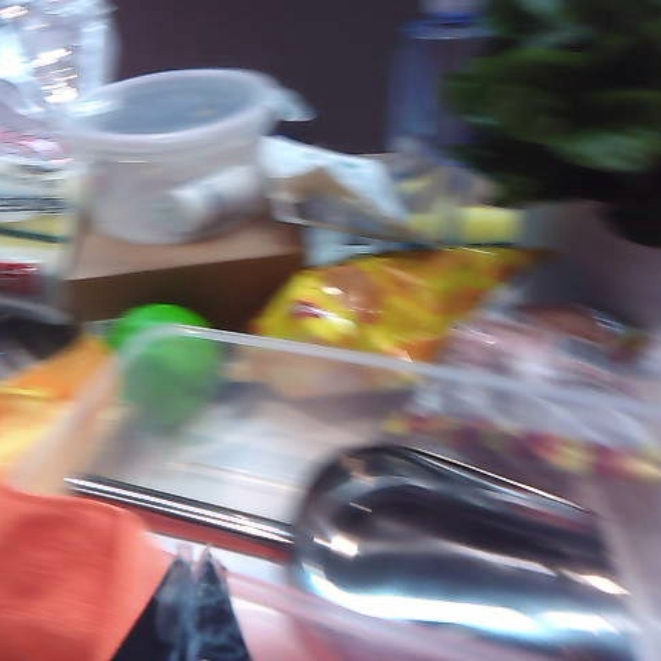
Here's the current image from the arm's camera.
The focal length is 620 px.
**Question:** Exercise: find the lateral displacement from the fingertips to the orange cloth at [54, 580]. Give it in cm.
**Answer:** Roughly 6.7 cm to the left.

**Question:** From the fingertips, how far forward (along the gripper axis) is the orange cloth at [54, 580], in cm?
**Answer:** Close to 9.1 cm.

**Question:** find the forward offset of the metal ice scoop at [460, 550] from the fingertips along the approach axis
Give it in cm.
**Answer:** The metal ice scoop at [460, 550]: 13.7 cm.

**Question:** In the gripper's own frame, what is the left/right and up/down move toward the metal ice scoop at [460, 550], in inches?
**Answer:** You'd move 4.2 in to the right and 6.3 in down.

